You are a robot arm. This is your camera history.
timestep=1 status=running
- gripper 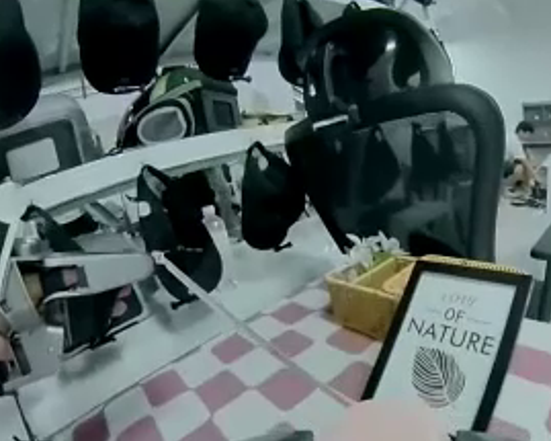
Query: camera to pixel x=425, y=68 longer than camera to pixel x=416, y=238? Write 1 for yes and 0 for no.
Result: 0
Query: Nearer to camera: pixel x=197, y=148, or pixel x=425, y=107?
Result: pixel x=425, y=107
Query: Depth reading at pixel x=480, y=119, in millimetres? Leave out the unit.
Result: 352
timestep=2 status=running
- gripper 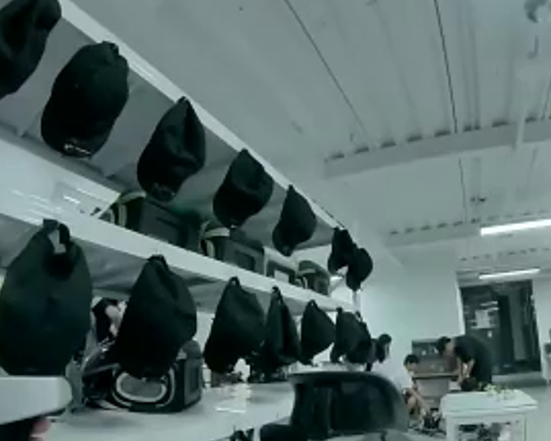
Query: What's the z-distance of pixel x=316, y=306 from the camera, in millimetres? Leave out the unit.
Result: 1210
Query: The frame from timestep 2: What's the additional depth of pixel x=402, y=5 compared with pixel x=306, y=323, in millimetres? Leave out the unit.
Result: 322
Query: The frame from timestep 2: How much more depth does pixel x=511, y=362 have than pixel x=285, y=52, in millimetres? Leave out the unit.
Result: 1436
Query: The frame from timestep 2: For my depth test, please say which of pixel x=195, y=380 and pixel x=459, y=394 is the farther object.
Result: pixel x=459, y=394
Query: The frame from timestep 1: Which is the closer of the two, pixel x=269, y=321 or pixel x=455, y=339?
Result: pixel x=455, y=339
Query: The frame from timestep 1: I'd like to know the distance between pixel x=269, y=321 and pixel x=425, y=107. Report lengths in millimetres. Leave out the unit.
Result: 479
